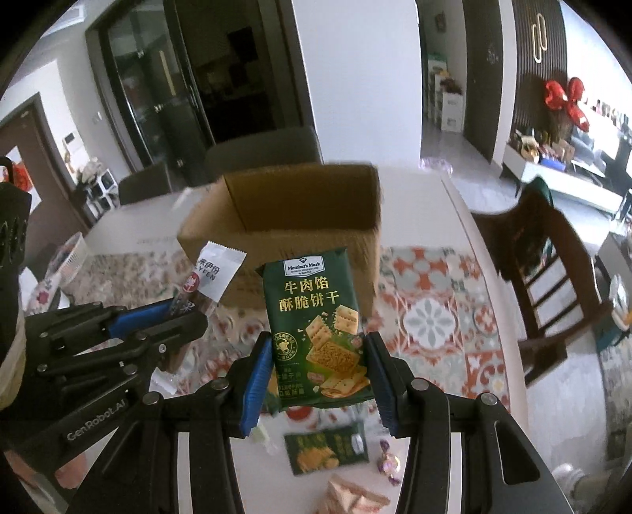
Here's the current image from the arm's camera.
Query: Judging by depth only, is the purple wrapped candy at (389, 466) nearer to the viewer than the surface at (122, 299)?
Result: yes
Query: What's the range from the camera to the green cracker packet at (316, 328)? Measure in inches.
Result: roughly 4.4 inches
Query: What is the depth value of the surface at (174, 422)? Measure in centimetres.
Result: roughly 5.6 centimetres
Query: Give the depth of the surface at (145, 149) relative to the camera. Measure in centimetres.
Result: roughly 139.0 centimetres
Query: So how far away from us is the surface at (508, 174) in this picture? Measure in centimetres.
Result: roughly 164.8 centimetres
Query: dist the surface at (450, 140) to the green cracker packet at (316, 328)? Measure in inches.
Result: roughly 132.5 inches
